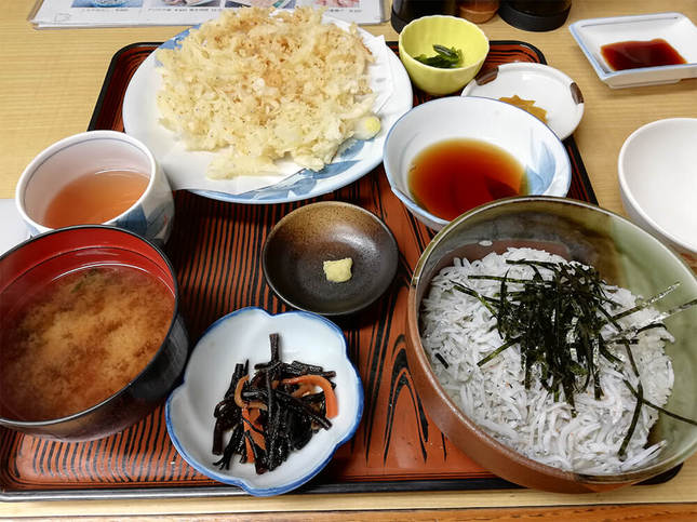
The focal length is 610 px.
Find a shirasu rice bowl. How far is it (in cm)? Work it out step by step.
Location: (535, 404)
Endpoints: (423, 303), (662, 445)
Size in pixels = √((662 − 423)² + (445 − 303)²) = 278 px
True size ≈ 16.1 cm
Distance = focal length × true size ÷ size in pixels = 610 × 16.1 ÷ 278 = 35.3 cm
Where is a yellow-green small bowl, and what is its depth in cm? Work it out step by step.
Location: (446, 38)
Endpoints: (400, 53), (487, 50)
Size in pixels = √((487 − 400)² + (53 − 50)²) = 87 px
True size ≈ 8.0 cm
Distance = focal length × true size ÷ size in pixels = 610 × 8.0 ÷ 87 = 56.1 cm
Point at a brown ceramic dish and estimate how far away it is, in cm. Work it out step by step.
Location: (322, 245)
Endpoints: (263, 261), (398, 254)
Size in pixels = √((398 − 263)² + (261 − 254)²) = 135 px
True size ≈ 9.7 cm
Distance = focal length × true size ÷ size in pixels = 610 × 9.7 ÷ 135 = 43.8 cm
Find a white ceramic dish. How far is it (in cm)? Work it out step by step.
Location: (264, 186)
Endpoints: (128, 132), (411, 106)
Size in pixels = √((411 − 128)² + (132 − 106)²) = 284 px
True size ≈ 21.8 cm
Distance = focal length × true size ÷ size in pixels = 610 × 21.8 ÷ 284 = 46.8 cm
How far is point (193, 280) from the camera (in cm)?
43.3
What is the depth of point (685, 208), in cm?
47.2
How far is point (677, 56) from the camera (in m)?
0.584
